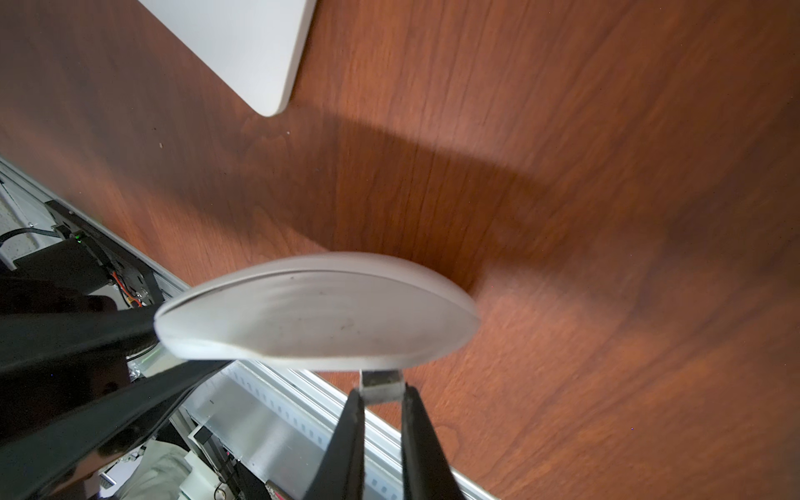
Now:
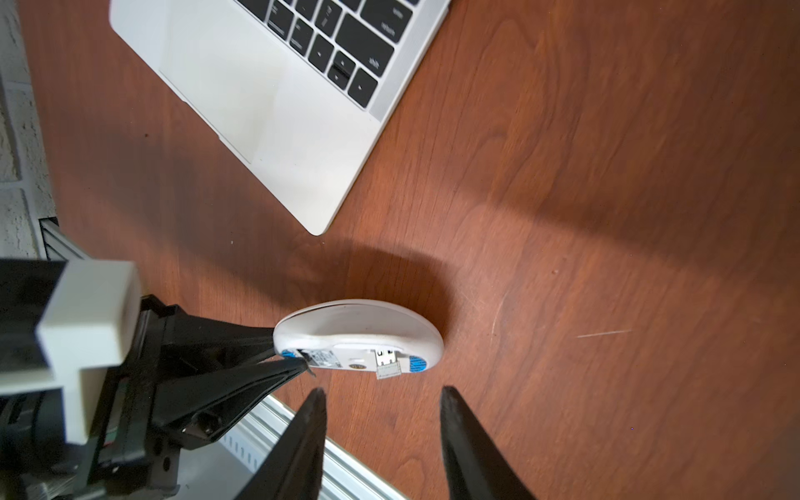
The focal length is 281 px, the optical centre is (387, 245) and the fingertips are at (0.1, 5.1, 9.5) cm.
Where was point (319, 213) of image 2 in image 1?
[266, 73]
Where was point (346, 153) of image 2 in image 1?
out of view
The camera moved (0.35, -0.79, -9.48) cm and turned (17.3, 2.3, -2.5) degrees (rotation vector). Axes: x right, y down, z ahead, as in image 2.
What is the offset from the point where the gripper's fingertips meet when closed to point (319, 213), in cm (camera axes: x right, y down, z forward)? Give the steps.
Match in image 1: (266, 73)
Lens distortion: small
Without the rotation = (266, 73) rotated by (-17.3, -2.3, 2.5) degrees = (273, 168)
Disparity in x = 273 − 319 = -46 px
Pixels from centre = 273 − 387 = -114 px
Depth = (focal length × move right − pixels from centre × move ahead) / disparity = (281 × 0.35 − (-114) × (-9.48)) / (-46) = (98.35 − 1080.72) / (-46) = -982.37 / (-46) = 21.4 cm
Right of the camera = (x − centre x) × depth / focal length = (319 − 387) × 21.4 / 281 = -5.2 cm
Down from the camera = (y − centre y) × depth / focal length = (213 − 245) × 21.4 / 281 = -2.4 cm
From the fingertips = (right, down, depth) − fingertips = (-5.2, -2.4, 21.4) − (0.1, 5.1, 9.5) = (-5.3, -7.5, 11.9) cm
Between the fingers? no
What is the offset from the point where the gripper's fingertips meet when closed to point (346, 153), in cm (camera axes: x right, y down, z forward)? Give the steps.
Match in image 1: out of view, so can't triangulate
Depth ≈ 19.3 cm
Right of the camera ≈ -2.8 cm
Down from the camera ≈ -5.9 cm
From the fingertips = (right, down, depth) − fingertips = (-2.8, -5.9, 19.3) − (0.1, 5.1, 9.5) = (-2.9, -11.0, 9.8) cm
Between the fingers? no
